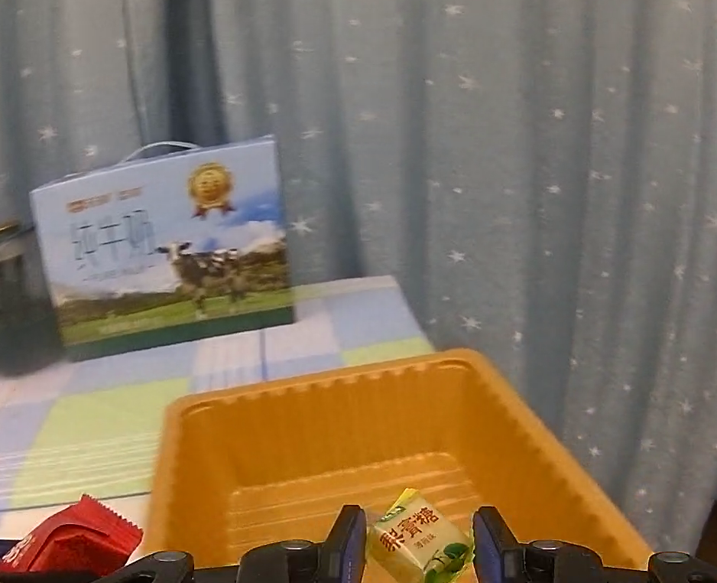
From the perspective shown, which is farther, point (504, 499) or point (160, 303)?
point (160, 303)

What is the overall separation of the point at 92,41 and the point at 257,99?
0.796 ft

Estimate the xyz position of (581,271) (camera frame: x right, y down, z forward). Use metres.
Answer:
(0.391, -0.044, 0.964)

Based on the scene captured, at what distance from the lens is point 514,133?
0.797 m

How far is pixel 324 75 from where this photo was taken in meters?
0.758

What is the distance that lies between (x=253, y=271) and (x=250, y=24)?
351mm

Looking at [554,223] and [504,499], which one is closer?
[504,499]

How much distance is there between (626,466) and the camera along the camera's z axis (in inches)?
42.42

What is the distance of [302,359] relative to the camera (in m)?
0.548

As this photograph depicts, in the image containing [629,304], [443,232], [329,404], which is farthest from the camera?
[629,304]

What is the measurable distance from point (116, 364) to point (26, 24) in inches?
22.82

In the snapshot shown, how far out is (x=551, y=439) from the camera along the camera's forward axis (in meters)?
0.281

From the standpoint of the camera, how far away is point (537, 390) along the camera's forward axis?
0.995 metres

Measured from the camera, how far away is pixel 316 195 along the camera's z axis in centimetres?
80.9

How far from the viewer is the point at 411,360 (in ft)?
1.273

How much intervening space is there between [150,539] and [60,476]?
215mm

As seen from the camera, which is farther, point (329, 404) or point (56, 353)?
point (56, 353)

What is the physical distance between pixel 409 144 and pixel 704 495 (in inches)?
36.40

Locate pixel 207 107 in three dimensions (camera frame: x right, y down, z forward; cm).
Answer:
(-21.9, -26.9, 78.3)

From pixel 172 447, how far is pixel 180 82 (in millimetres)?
606

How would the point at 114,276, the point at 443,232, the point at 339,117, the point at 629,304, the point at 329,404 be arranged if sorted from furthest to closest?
the point at 629,304, the point at 443,232, the point at 339,117, the point at 114,276, the point at 329,404

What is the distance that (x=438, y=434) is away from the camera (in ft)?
1.259

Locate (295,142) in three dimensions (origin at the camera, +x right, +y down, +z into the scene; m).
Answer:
(-0.090, -0.209, 0.784)
